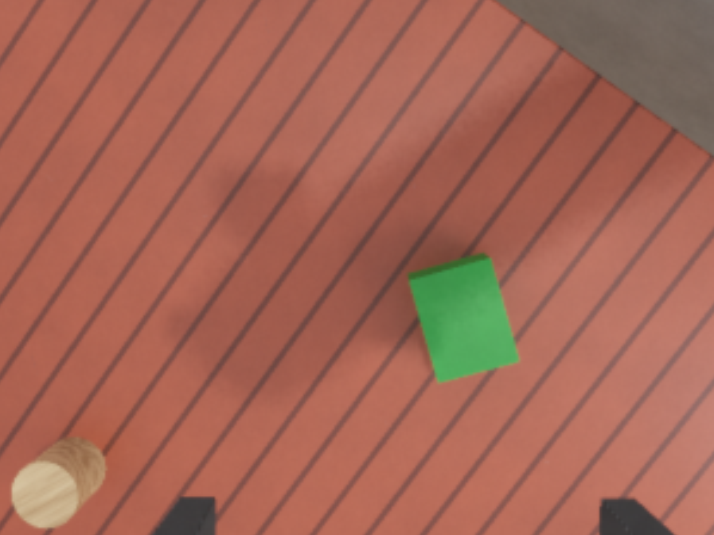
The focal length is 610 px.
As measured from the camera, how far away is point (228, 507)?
0.364 metres

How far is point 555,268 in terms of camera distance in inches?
13.19

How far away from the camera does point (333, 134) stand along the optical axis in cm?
33.1

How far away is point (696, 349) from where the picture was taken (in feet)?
1.107

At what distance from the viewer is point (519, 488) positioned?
0.353 meters

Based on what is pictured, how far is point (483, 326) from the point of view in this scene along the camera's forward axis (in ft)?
1.039
